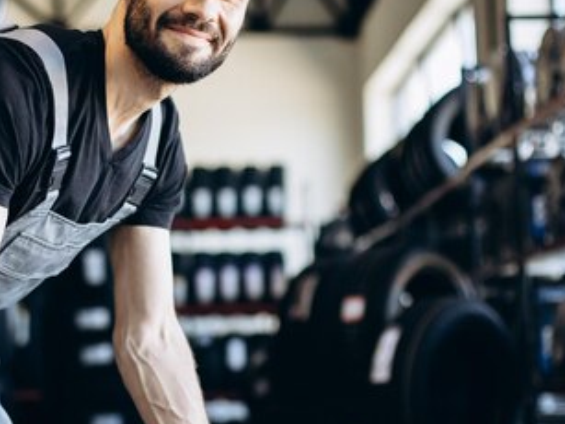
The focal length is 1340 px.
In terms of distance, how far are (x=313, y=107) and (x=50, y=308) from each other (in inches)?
210

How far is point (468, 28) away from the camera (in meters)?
9.99

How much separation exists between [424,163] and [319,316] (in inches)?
72.2

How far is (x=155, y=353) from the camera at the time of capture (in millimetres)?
2293

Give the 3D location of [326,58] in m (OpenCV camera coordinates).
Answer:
(0.44, -1.54, 13.66)

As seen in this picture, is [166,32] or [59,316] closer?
[166,32]

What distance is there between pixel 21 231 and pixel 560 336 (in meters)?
3.97

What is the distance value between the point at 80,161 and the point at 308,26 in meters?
11.7

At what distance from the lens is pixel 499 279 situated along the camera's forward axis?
7250 mm

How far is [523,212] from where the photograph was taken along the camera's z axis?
19.3ft

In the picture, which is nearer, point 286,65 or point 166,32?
point 166,32

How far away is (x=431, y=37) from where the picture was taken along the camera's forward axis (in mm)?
11098

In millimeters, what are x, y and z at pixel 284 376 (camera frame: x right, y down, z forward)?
(10, 821, 6696)

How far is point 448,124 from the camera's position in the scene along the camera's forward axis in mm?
7500

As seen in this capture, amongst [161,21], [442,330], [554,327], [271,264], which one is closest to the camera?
[161,21]

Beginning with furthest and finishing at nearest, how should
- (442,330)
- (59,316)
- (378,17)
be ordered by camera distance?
(378,17) → (59,316) → (442,330)

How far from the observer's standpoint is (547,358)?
648 cm

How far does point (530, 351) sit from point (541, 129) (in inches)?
38.8

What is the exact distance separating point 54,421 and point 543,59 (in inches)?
176

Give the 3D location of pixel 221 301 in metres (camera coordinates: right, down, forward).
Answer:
(-0.46, 0.68, 10.23)

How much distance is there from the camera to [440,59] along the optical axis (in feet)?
36.1

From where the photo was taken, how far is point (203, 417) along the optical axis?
2.29 meters

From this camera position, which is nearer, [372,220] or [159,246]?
[159,246]
